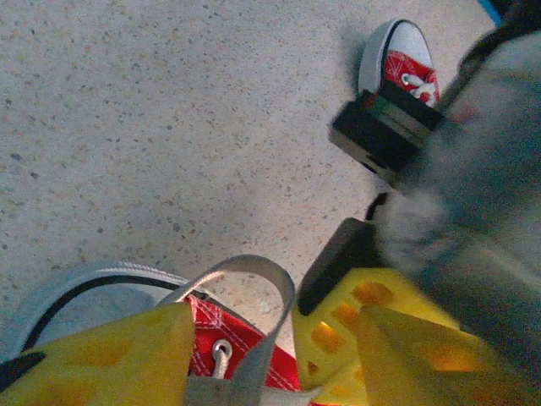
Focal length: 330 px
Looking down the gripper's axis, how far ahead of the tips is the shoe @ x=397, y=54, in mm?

About 247mm

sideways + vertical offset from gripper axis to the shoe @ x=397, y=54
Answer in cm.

Right: 10.5cm, up: 5.8cm

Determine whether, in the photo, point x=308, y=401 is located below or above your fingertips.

Below

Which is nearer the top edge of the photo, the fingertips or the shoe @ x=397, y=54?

The shoe @ x=397, y=54

